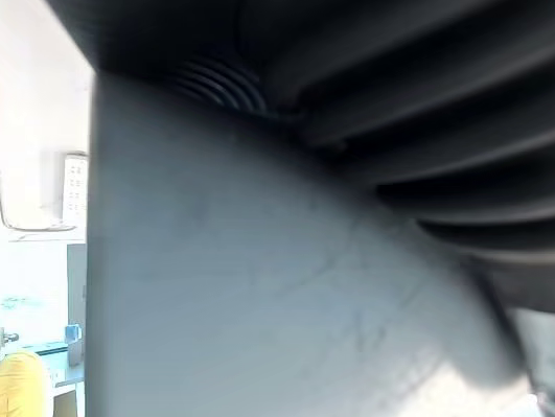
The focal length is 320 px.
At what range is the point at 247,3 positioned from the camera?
0.05 meters

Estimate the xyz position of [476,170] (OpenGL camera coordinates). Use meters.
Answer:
(0.035, 0.007, -0.057)

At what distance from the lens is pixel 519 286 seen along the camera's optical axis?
67 mm

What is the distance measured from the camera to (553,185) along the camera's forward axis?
0.167 feet

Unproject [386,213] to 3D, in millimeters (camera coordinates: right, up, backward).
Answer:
(24, -1, -70)

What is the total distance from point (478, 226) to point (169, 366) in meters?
0.06

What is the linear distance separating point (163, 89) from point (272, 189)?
1.21 inches

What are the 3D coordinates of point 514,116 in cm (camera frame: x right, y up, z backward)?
(3.5, 1.4, -4.8)

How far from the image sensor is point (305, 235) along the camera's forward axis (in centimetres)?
6.4

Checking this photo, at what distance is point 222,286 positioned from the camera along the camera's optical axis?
0.187ft

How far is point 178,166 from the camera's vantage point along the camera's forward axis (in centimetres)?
6.1

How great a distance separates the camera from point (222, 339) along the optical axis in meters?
0.06

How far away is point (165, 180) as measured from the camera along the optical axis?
0.06 meters

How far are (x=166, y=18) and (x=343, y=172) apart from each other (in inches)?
1.70

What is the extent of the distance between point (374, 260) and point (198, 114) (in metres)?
0.05

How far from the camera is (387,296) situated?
0.07m

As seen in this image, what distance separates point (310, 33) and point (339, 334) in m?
0.05

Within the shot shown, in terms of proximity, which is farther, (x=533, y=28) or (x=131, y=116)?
(x=131, y=116)

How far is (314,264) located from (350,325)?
0.045 ft

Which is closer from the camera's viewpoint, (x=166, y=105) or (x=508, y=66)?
(x=508, y=66)

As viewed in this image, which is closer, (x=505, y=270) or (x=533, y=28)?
(x=533, y=28)
